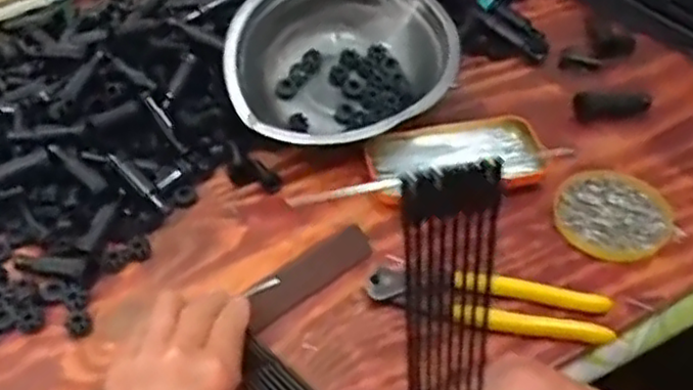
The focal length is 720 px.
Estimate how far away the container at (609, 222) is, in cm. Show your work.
Edge pixels: (553, 216), (674, 216)
Real span ≈ 9.2 cm
Span in pixels = 674 - 553 = 121 px
Distance from the camera = focal length · real span / span in pixels = 720 · 9.2 / 121 = 54.7 cm
